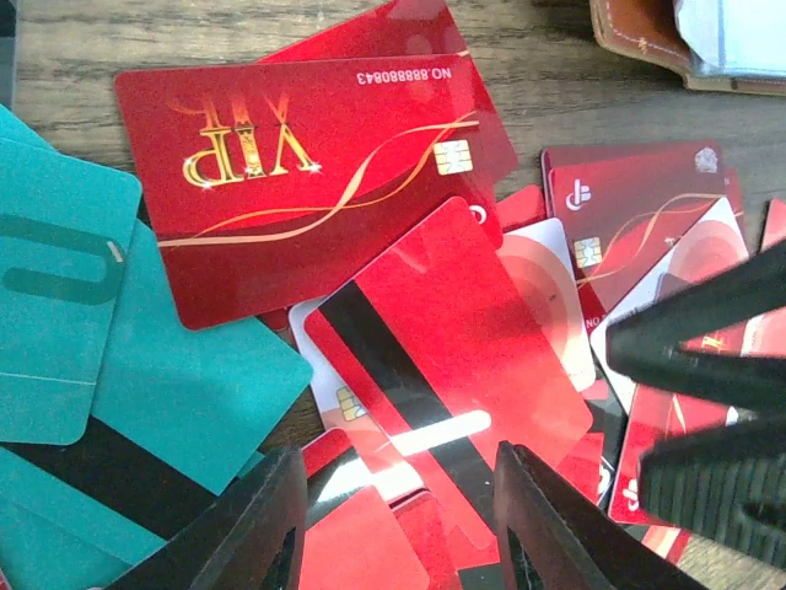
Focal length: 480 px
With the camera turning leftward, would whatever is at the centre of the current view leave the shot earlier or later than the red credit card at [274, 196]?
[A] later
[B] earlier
[B] earlier
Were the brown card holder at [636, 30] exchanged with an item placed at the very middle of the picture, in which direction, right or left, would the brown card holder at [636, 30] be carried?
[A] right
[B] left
[B] left
